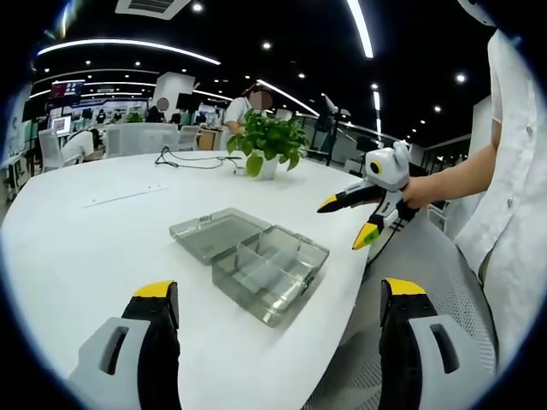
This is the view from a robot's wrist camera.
For the spot at (325, 257) and the spot at (284, 325), how much farther from the camera is the first? (Unit: centimeters) -> About 8.5 centimetres
How much distance separates the camera from the spot at (274, 299)? (Unit: centimeters) -> About 22.2 centimetres
How far is the spot at (324, 149) from where the picture was taken? (Unit: centimeters) -> About 206.1 centimetres
What depth does the camera see the spot at (294, 148) at? (Unit: centimeters) -> About 71.4 centimetres
Out of the spot at (329, 215) and the spot at (203, 320), which one is the farther away? -> The spot at (329, 215)
Distance between the spot at (329, 215) and the spot at (325, 257) please
(Unit: centimeters) -> About 31.5 centimetres
How far is the spot at (274, 299) from the spot at (294, 148)? (Unit: centimeters) -> About 61.4 centimetres
